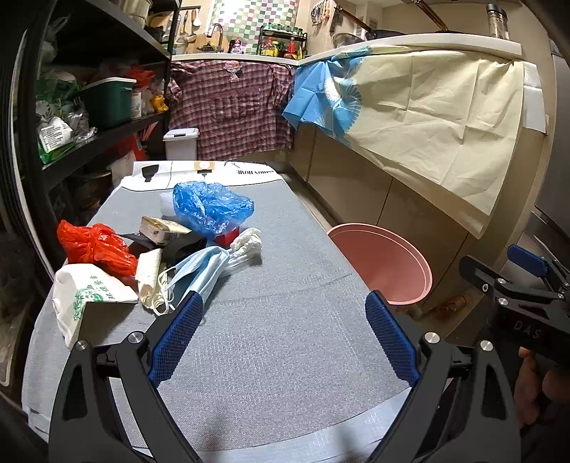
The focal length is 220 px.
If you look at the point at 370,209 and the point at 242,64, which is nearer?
the point at 370,209

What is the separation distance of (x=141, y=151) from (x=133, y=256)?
0.89 metres

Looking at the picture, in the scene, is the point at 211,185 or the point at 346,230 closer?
the point at 211,185

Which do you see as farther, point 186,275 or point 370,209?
point 370,209

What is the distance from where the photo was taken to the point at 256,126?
4.188 feet

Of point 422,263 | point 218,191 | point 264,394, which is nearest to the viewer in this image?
point 264,394

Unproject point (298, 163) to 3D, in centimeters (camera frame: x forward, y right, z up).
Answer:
(129.6, 7.9, 42.0)

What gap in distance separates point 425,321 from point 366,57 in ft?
2.92

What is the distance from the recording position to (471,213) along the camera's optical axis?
0.977 ft

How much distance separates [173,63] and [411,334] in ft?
4.86

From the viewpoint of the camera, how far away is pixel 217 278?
0.894ft

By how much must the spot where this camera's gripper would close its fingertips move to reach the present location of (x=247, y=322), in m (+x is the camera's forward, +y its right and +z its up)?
(0.093, -0.041, -0.064)

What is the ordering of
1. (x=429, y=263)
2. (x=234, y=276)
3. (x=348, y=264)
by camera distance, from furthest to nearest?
(x=429, y=263), (x=348, y=264), (x=234, y=276)

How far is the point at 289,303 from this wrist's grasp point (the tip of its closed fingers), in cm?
13.2

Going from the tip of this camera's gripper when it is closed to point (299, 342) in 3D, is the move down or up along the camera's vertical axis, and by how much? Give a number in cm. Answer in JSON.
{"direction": "down", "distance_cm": 8.1}

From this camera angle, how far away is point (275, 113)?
4.064ft

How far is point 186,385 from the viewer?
0.15 meters

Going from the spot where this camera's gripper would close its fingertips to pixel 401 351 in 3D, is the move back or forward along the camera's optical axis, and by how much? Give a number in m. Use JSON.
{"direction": "back", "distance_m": 0.066}

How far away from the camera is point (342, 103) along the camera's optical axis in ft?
2.32

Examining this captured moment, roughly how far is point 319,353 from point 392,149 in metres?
0.53

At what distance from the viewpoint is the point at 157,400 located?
1.58 inches

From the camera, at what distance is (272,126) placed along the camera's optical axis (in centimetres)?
128.2

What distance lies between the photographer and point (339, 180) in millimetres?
898

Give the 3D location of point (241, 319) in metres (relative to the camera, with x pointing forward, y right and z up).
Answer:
(0.225, -0.048, -0.096)

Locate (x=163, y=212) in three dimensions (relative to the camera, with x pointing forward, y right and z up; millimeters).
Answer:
(362, -227, 36)

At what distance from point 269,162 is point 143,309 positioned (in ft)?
4.62

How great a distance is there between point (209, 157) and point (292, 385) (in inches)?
53.95
